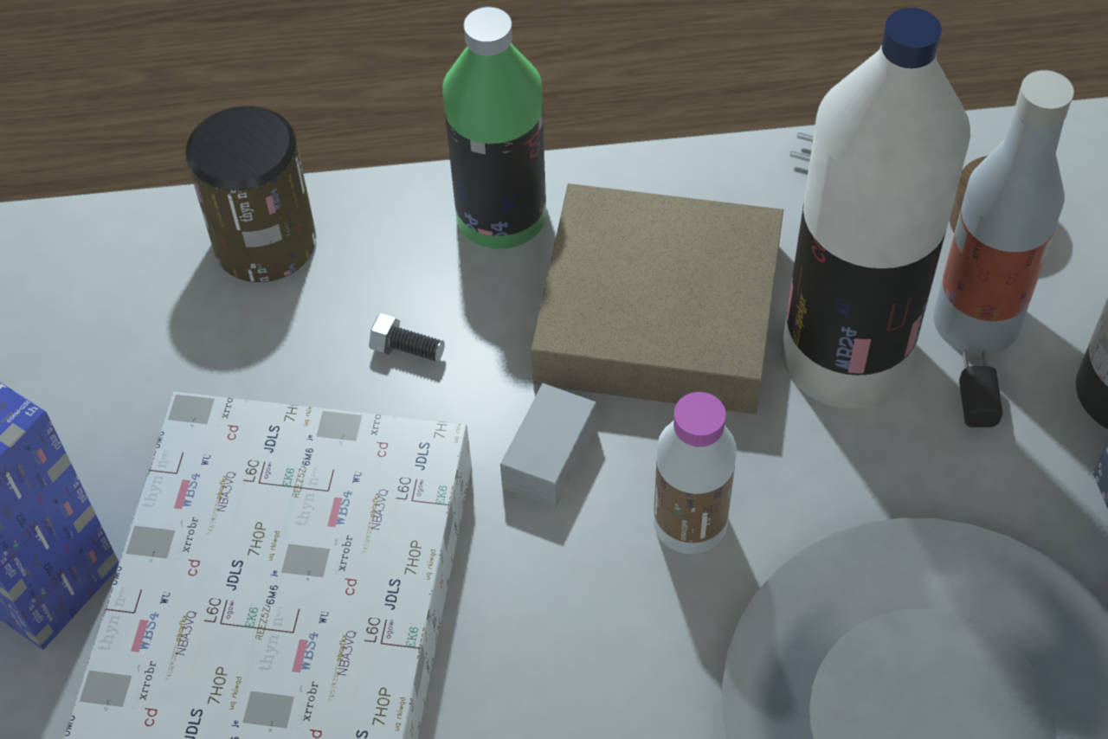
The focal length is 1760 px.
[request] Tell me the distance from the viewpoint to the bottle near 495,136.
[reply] 1.163 meters
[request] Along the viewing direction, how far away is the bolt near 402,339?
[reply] 1.197 meters
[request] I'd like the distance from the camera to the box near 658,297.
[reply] 1.184 meters
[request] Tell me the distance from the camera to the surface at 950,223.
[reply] 1.265 meters
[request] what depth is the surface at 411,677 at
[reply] 1.024 meters
